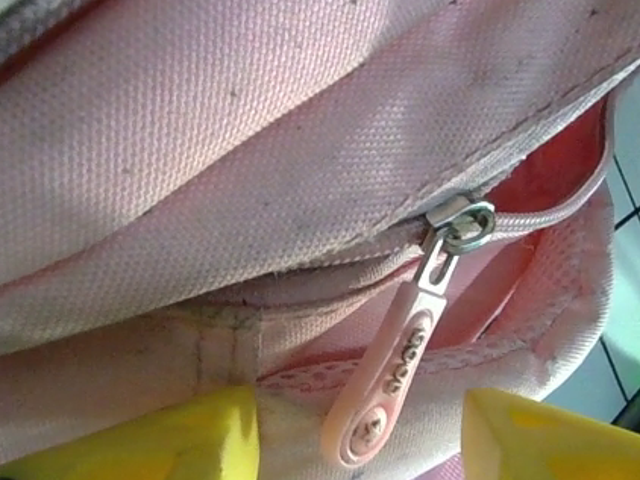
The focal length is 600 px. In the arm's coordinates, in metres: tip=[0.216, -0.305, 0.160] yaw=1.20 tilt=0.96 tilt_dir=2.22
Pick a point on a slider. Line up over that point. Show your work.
Slider: pixel (461, 227)
Going straight down, the gripper lands at: (358, 415)
Gap right in the image ~ 0.005 m
Gap up in the image ~ 0.028 m
Image right, in the arm's axes = (cos(yaw), sin(yaw)) = (cos(1.20), sin(1.20)) = (0.362, 0.932)
Image up, in the arm's axes = (-sin(yaw), cos(yaw)) = (-0.932, 0.362)
Move = gap right * image right + gap up * image up = 0.005 * (0.362, 0.932) + 0.028 * (-0.932, 0.362) = (-0.024, 0.015) m
New position = tip + move = (0.216, -0.305) + (-0.024, 0.015) = (0.192, -0.290) m
Distance to move = sqrt((-0.024)**2 + 0.015**2) = 0.028 m
Lined up to begin with (within 0.02 m)? 0.028 >= 0.02, so no
